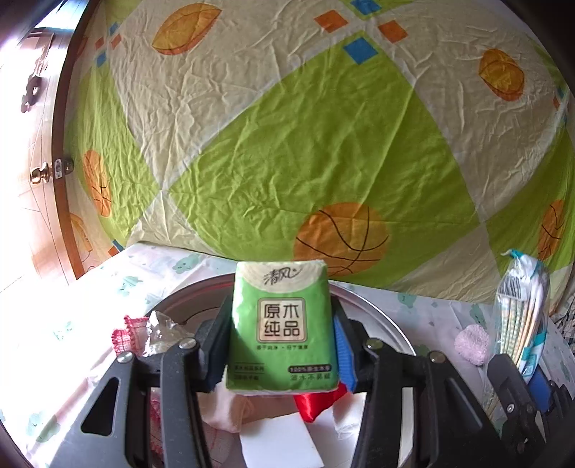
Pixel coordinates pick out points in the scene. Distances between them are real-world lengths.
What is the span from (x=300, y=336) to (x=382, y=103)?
0.960 ft

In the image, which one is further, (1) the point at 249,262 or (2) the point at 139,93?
(2) the point at 139,93

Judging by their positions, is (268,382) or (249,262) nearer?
(268,382)

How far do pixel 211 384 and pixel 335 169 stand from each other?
280mm

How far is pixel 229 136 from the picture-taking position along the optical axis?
287mm

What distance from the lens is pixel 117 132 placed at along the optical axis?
1.021 ft

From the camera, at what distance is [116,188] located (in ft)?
1.216

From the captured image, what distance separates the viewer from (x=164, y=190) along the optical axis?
0.349m

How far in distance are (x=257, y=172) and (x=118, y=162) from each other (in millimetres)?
314

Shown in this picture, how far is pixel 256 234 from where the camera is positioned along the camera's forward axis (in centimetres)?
35.1

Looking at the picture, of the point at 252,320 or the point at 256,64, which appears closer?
the point at 252,320

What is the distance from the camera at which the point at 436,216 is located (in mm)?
274

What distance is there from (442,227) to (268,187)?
11.13 inches

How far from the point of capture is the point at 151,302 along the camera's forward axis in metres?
0.286

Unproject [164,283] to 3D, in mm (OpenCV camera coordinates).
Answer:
(-199, 63, 335)

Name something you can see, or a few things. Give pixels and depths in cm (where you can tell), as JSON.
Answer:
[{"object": "green tissue pack", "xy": [282, 324], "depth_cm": 9.5}, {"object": "swab bag", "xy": [521, 313]}, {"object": "red satin pouch", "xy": [316, 405], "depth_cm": 13.8}, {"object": "round metal basin", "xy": [377, 310], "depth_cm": 22.1}, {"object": "wooden door", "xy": [32, 173]}]

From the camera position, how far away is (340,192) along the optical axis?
0.291 metres

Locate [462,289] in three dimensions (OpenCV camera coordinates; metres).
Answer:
(0.378, 0.090, 0.335)
